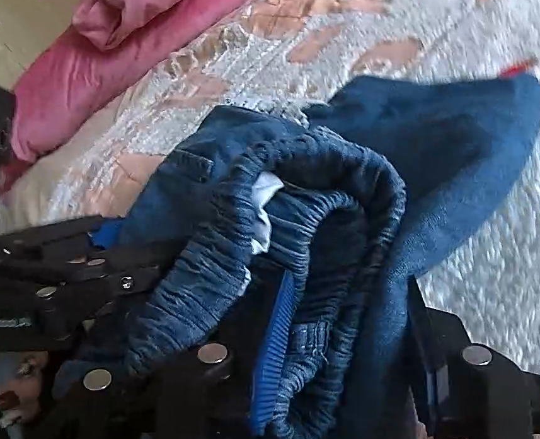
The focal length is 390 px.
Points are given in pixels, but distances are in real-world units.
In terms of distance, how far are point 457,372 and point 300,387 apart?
46 millimetres

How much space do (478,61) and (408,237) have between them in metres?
0.14

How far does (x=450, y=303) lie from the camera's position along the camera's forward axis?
12.0 cm

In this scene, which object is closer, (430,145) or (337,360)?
(337,360)

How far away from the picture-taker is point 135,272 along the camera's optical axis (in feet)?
0.44

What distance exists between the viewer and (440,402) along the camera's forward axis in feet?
0.22

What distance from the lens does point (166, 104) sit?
1.401 feet

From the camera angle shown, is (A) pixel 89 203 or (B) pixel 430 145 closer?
(B) pixel 430 145

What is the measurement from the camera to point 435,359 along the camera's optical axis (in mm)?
76

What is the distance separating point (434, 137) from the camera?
0.13 m

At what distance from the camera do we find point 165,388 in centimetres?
7.0

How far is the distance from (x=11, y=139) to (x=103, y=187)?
440mm

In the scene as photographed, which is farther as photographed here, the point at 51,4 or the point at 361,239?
the point at 51,4

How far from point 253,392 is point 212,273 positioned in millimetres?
51

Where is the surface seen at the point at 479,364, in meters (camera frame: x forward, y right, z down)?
(0.069, 0.042, 0.032)

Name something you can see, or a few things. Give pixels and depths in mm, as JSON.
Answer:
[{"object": "elastic waistband", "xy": [335, 205], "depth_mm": 122}]

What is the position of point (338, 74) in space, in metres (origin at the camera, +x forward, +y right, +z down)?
(0.252, 0.045, -0.100)

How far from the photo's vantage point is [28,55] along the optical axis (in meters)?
1.81
